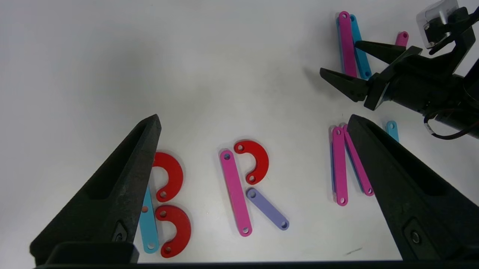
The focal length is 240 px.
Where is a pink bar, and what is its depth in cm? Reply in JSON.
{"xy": [226, 157], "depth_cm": 36.6}
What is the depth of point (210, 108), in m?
0.367
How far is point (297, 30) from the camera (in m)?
0.409
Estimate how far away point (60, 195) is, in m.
0.317
